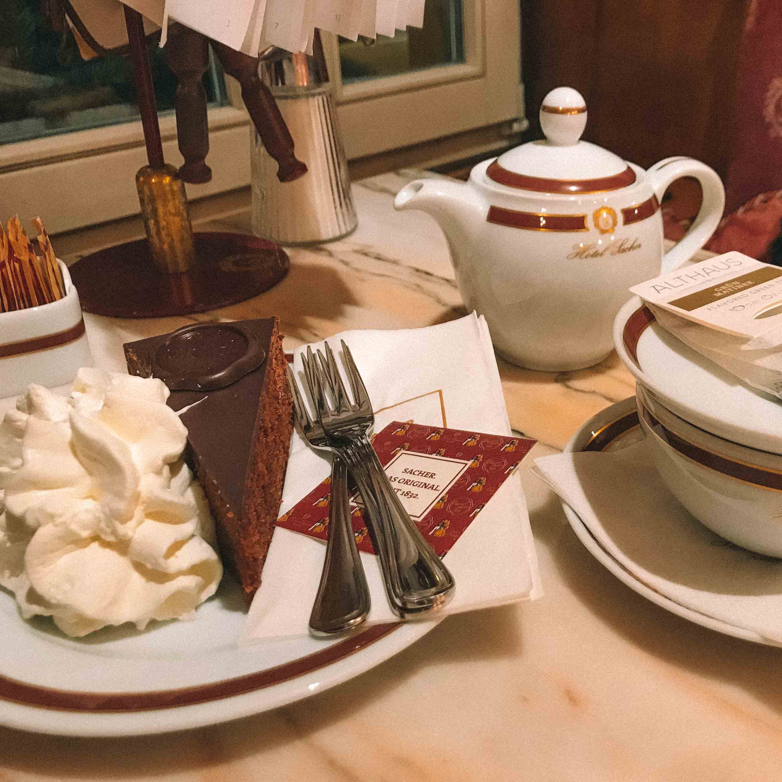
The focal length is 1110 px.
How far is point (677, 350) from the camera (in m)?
0.45
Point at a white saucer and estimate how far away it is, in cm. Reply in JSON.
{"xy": [618, 437], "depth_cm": 50.7}
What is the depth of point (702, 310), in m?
0.46
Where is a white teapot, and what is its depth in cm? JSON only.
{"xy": [561, 237], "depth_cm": 54.1}
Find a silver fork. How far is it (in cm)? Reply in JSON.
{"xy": [339, 541], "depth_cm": 44.6}
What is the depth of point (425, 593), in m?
0.41
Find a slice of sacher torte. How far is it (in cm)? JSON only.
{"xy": [230, 425], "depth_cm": 48.5}
